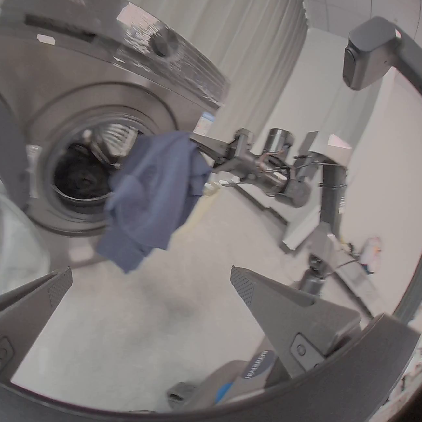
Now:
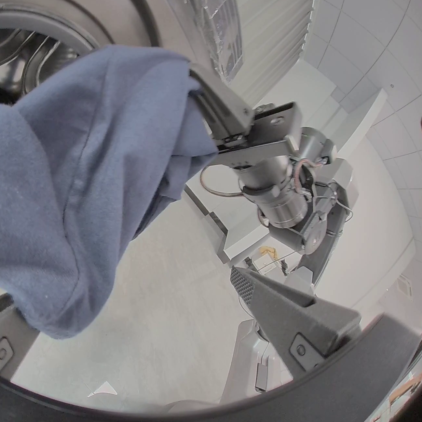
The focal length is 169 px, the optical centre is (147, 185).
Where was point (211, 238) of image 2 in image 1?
[272, 231]
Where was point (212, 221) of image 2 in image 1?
[272, 216]
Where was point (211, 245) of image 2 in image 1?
[271, 238]
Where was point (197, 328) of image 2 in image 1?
hidden
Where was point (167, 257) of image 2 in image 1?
[225, 251]
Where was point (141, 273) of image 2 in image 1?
[201, 264]
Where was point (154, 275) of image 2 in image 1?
[214, 266]
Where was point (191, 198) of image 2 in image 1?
[246, 197]
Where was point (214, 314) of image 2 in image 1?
hidden
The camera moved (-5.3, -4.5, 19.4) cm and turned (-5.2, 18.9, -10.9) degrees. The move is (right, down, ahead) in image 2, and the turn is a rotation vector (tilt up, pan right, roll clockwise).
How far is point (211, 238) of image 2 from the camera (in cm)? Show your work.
Match in image 1: (272, 231)
Lens distortion: too large to triangulate
Depth ~ 199.4 cm
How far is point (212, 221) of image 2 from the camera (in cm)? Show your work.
Match in image 1: (272, 216)
Lens distortion: too large to triangulate
Depth ~ 251.4 cm
